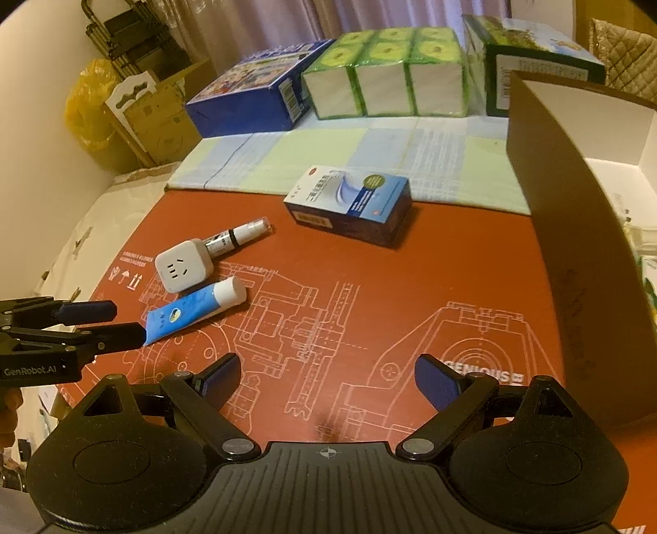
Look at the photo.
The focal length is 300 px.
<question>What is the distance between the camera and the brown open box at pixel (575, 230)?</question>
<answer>~168 mm</answer>
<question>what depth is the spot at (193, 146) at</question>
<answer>~1122 mm</answer>
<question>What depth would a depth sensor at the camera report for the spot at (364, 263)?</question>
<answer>~291 mm</answer>
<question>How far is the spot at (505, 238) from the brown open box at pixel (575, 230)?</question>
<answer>~95 mm</answer>
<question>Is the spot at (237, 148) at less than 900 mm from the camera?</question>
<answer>Yes</answer>
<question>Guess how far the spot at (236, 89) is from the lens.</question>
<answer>~441 mm</answer>
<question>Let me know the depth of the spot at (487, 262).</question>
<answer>~256 mm</answer>
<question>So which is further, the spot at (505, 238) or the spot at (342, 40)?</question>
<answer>The spot at (342, 40)</answer>
